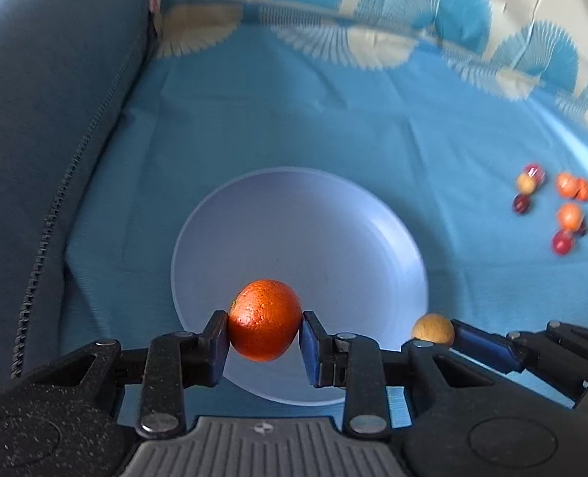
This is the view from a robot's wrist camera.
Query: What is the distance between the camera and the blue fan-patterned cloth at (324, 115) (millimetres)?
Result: Around 398 millimetres.
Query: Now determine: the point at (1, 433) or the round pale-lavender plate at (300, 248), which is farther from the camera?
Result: The round pale-lavender plate at (300, 248).
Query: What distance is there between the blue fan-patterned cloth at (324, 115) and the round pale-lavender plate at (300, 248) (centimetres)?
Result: Around 18.9 centimetres.
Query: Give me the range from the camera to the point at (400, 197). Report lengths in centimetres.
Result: Around 35.4 centimetres.
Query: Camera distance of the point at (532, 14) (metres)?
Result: Around 0.465 metres.
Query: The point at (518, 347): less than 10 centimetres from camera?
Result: No.
